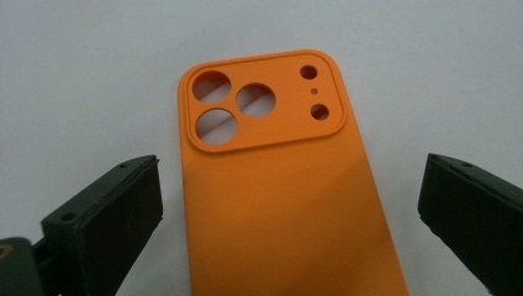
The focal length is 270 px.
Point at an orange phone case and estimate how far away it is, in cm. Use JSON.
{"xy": [290, 216], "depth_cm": 10.1}
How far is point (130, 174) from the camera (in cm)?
7.5
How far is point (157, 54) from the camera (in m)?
0.138
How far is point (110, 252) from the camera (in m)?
0.064
